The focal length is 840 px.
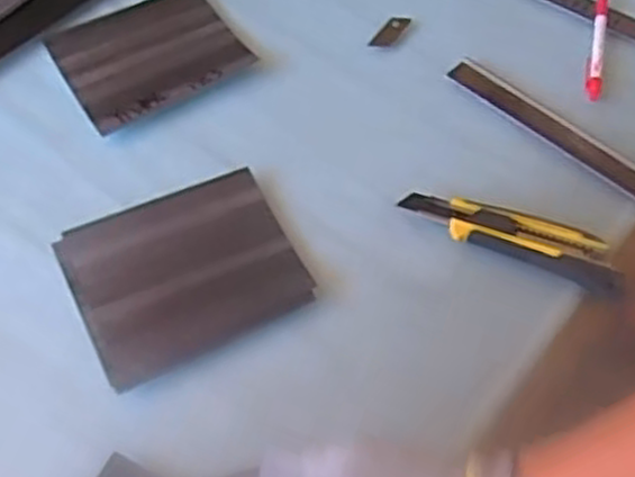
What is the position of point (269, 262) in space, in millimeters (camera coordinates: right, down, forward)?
(-34, 17, 594)

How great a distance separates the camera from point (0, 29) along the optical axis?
2.382 ft

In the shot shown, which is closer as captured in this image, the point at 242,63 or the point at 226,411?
the point at 226,411

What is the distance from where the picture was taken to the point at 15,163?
0.658 meters

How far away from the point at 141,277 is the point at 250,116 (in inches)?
6.57

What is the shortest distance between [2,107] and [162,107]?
0.432ft

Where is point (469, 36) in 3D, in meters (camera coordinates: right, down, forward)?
(0.131, -0.175, 0.726)

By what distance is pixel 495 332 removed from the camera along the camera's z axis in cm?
58.2

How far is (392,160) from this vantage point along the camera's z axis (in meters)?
0.657

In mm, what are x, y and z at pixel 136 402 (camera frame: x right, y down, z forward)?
(-115, 104, 531)

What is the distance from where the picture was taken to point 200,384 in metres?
0.543

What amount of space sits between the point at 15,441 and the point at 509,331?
33.5 centimetres

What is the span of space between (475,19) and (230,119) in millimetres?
242

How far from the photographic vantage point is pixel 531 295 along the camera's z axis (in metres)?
0.587

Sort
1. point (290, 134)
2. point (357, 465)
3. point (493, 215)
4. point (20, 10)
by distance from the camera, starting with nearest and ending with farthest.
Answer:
point (357, 465), point (493, 215), point (290, 134), point (20, 10)

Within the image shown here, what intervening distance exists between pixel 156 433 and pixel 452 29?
0.429 meters

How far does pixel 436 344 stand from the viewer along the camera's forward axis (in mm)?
577

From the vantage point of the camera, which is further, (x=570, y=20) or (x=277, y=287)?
(x=570, y=20)

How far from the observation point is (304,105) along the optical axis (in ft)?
2.221

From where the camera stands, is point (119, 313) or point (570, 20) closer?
point (119, 313)

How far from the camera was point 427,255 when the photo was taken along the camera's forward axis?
60.2 cm

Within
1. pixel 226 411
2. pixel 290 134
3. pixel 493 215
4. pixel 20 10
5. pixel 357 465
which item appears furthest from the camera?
pixel 20 10

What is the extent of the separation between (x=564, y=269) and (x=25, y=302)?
38.0 cm
